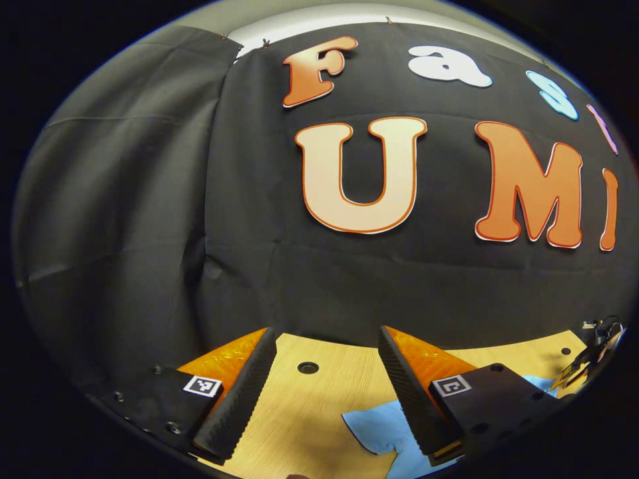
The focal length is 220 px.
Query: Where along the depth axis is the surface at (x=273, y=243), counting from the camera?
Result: 66.2 centimeters
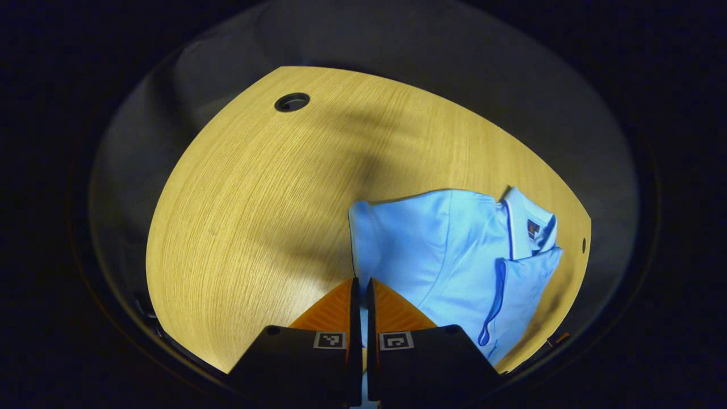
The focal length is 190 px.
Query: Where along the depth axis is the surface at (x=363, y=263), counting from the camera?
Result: 15.2 centimeters
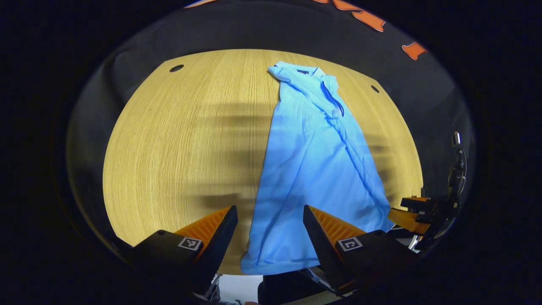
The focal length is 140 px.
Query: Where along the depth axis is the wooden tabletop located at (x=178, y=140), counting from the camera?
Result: 21.8 centimeters
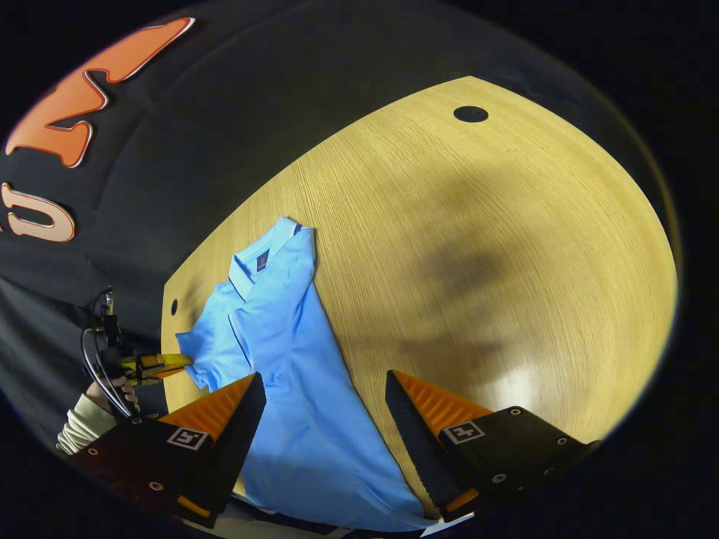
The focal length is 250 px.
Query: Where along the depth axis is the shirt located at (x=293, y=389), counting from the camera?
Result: 24.7 centimeters
